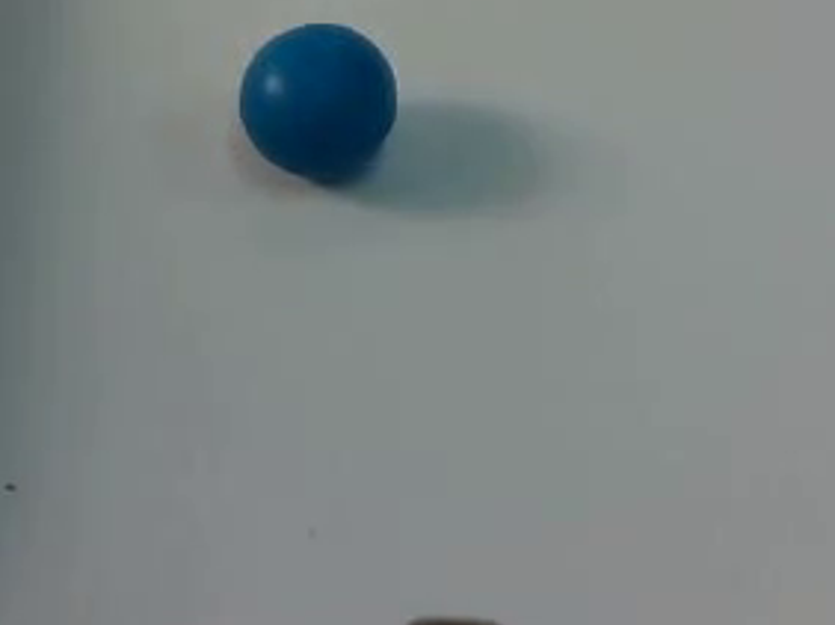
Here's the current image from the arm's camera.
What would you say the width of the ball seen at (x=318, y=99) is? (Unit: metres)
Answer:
0.043
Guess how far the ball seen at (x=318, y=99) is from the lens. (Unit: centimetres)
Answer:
49.0
